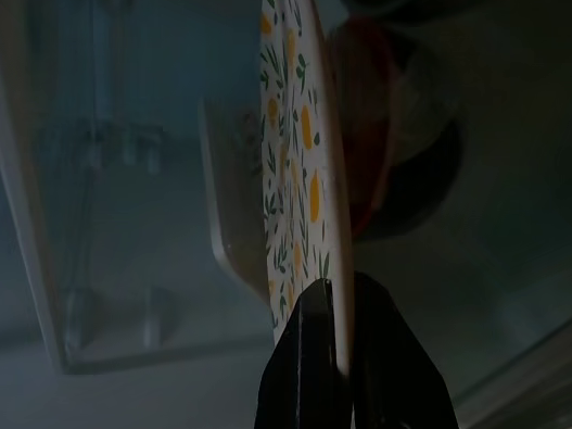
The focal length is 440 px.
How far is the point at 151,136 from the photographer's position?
43.5 cm

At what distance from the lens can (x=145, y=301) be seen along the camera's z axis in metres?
0.404

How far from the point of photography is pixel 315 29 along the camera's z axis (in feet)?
0.277

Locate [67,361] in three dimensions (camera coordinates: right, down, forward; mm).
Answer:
(-171, 115, 351)

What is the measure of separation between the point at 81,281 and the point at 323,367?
0.373 meters

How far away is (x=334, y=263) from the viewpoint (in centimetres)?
8.1

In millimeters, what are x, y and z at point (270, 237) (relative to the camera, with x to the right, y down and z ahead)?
(-7, 10, 198)

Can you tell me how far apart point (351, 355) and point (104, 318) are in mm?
357

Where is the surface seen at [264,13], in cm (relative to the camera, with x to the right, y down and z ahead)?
(-0.9, -8.5, 18.7)

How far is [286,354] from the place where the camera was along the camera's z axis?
0.076 m

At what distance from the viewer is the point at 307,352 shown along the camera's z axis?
0.074 metres

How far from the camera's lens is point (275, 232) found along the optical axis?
18.6 cm

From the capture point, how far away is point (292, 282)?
0.141 meters

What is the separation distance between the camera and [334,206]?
0.269 feet
